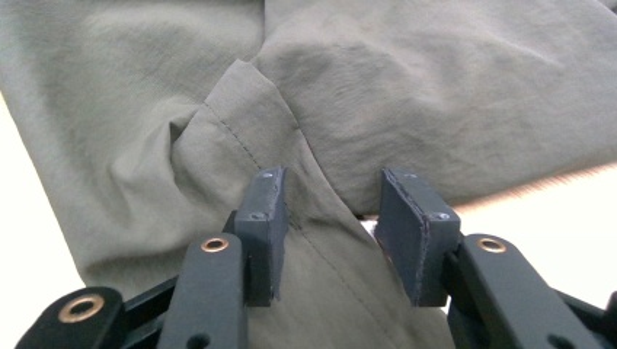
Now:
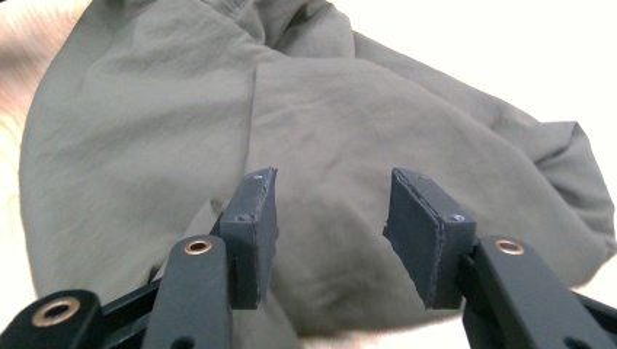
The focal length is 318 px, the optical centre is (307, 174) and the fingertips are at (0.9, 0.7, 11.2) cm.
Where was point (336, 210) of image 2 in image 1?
[355, 49]
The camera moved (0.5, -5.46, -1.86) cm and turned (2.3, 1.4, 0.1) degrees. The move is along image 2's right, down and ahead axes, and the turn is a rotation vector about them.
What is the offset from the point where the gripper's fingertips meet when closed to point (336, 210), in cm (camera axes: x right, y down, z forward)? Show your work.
Same point in image 1: (355, 49)
Lens distortion: small
Corrected for the turn = (355, 49) rotated by (-2.3, -1.4, -0.1) degrees = (346, 64)
Shift in y = 64 - 210 = -146 px
Pixels from centre = 64 - 174 = -110 px
Depth = (focal length * move down - pixels from centre * move ahead) / shift = (318 * (-5.46) - (-110) * (-1.86)) / (-146) = (-1736.28 - 204.6) / (-146) = -1940.88 / (-146) = 13.3 cm
Right of the camera = (x - centre x) * depth / focal length = (336 - 307) * 13.3 / 318 = 1.2 cm
Down from the camera = (y - centre y) * depth / focal length = (210 - 174) * 13.3 / 318 = 1.5 cm
From the fingertips = (right, down, depth) - fingertips = (1.2, 1.5, 13.3) - (0.9, 0.7, 11.2) = (0.3, 0.8, 2.1) cm
Would the fingertips close on that exact spot? no
